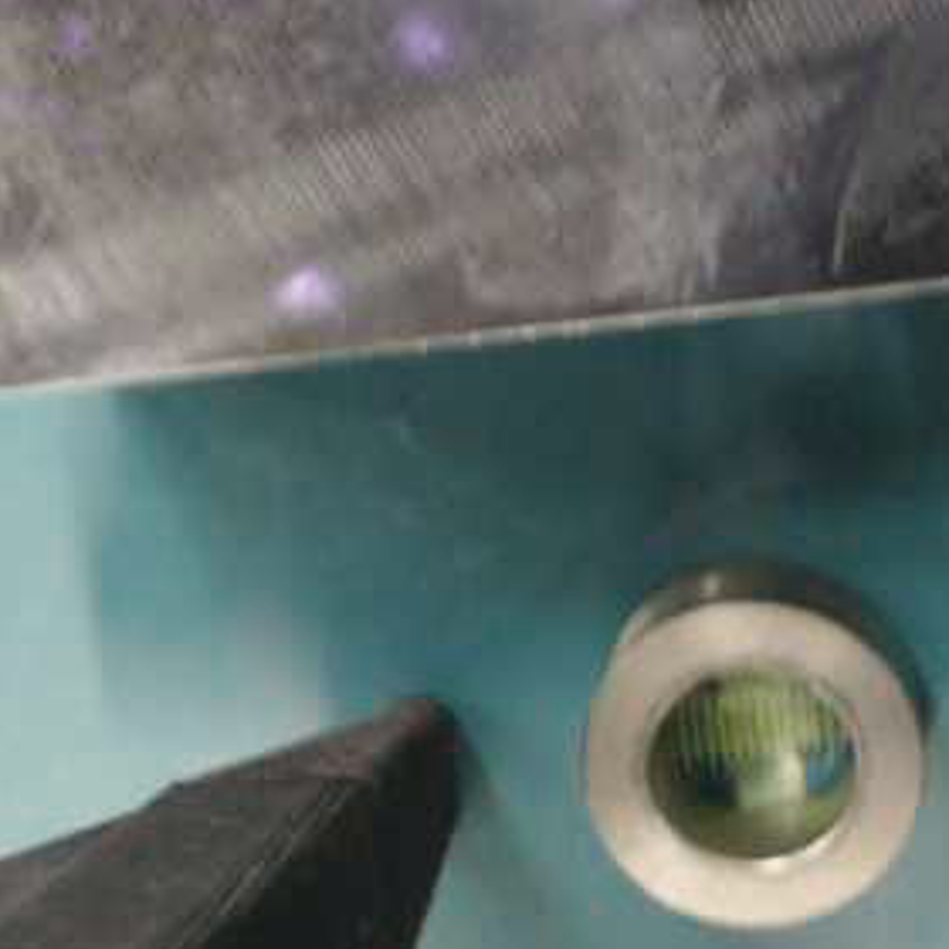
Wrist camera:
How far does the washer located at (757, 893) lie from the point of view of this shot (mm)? 161 mm.
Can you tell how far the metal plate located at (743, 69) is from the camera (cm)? 12.7 cm.
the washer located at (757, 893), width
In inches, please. 1.0 in.
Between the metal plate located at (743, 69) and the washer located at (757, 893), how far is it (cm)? 6.1 cm.
